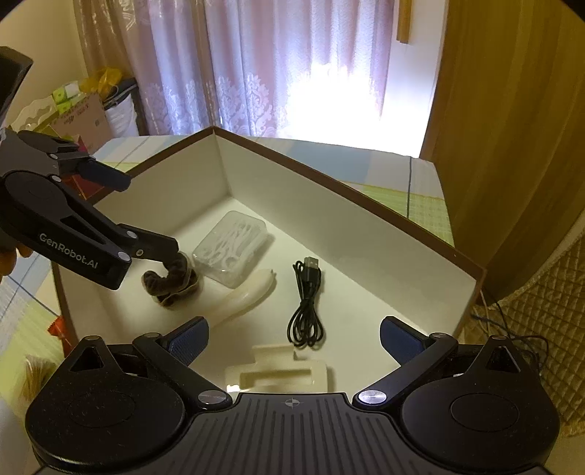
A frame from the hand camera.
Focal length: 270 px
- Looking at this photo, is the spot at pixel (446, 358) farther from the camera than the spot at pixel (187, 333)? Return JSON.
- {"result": false}
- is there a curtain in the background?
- Yes, there's a curtain hanging in the background.
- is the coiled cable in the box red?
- no, it's black
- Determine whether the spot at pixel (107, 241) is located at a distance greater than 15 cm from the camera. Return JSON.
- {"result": false}
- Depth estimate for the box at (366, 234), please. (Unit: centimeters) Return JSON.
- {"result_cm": 23.3}
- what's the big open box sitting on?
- a checkered cloth
